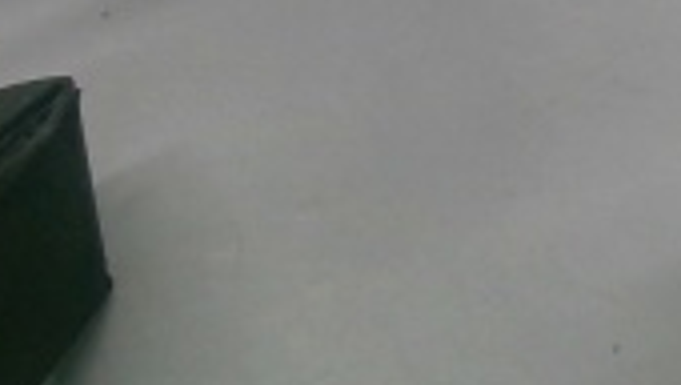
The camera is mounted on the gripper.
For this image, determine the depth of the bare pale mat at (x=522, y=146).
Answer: 4.1 in
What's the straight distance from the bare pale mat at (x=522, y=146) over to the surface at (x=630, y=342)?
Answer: 1.0 in
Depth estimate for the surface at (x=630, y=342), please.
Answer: 3.7 in
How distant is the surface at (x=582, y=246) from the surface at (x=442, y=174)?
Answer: 0.7 in
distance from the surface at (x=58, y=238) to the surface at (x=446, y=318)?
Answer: 1.6 in
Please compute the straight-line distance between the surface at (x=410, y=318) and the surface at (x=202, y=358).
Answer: 0.9 in
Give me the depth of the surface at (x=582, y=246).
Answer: 3.9 in
